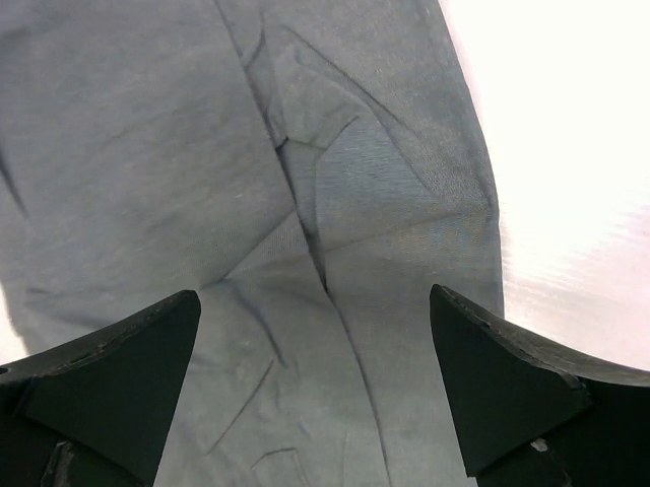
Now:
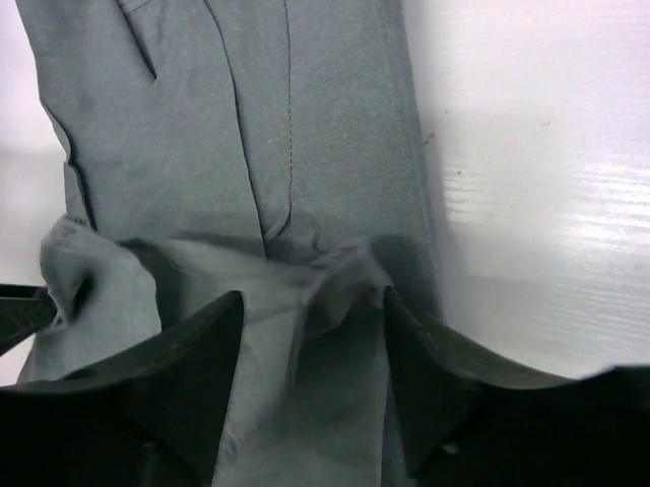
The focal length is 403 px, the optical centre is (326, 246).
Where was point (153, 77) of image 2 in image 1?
out of view
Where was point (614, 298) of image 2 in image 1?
out of view
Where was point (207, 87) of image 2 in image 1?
out of view
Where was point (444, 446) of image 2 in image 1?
on the gripper
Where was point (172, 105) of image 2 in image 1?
out of view
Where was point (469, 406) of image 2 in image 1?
on the gripper
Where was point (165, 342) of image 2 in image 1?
on the gripper
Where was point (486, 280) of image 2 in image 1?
out of view
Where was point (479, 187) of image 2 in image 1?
out of view
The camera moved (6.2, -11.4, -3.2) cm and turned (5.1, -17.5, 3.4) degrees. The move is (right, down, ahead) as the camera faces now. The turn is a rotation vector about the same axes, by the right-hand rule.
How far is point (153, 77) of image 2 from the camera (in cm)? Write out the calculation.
In image 1: out of view, so can't triangulate
Depth: about 23.0 cm
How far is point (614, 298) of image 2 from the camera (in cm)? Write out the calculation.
In image 1: out of view, so can't triangulate
Depth: about 14.2 cm
